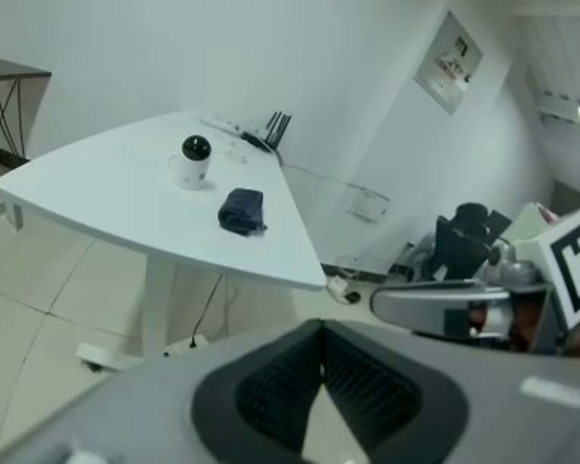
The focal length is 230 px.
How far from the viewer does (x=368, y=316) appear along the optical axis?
1.559 meters

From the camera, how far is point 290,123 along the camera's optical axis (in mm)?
1247

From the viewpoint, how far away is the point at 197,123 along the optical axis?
1.032 metres

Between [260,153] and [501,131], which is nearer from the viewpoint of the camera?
[260,153]

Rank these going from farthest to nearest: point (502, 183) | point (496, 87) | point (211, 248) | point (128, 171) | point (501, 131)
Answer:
point (502, 183) > point (501, 131) > point (496, 87) > point (128, 171) > point (211, 248)

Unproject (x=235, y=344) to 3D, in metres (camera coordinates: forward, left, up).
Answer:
(0.087, 0.022, -0.046)

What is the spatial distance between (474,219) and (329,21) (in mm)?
1595

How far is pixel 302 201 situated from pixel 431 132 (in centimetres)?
101.8

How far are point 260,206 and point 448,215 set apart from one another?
2.020 m

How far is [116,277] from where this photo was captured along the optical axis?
3.171 ft

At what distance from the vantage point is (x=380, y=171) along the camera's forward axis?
4.545 ft

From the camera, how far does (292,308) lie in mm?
1339

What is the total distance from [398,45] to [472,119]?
82.4 centimetres

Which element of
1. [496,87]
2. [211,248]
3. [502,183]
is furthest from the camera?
[502,183]

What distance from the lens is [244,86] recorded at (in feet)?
3.745

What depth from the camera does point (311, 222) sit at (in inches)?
61.61

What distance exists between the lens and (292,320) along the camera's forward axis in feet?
4.137

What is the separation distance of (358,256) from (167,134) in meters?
1.546

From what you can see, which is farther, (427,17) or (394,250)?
(394,250)

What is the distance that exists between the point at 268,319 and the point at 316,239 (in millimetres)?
674

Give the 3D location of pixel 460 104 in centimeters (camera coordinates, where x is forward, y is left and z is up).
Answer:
(118.3, -119.3, 88.7)

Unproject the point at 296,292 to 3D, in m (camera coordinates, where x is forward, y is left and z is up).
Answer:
(1.487, -0.042, -0.401)

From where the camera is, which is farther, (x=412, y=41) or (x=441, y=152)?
(x=441, y=152)
